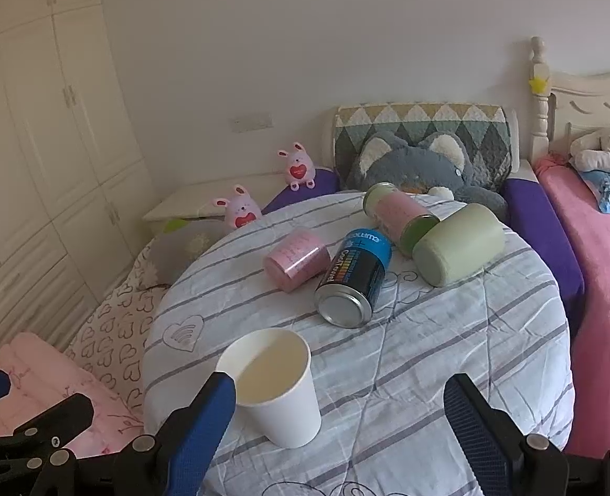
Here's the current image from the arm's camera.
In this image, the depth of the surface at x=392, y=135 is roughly 106.4 centimetres.
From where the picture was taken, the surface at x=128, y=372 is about 95.2 centimetres away.
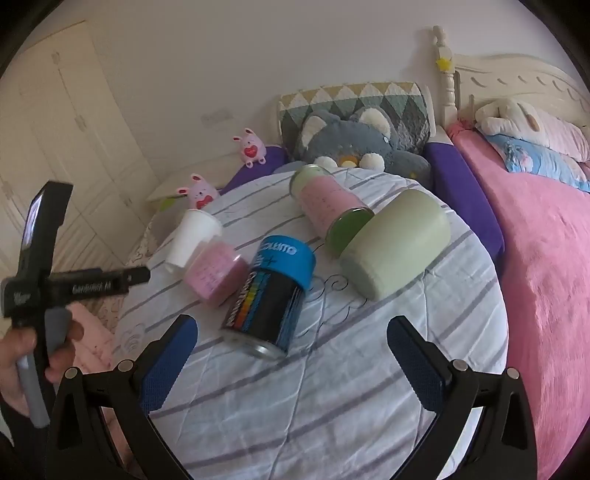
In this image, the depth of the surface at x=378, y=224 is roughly 20.2 centimetres.
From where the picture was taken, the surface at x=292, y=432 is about 14.9 centimetres away.
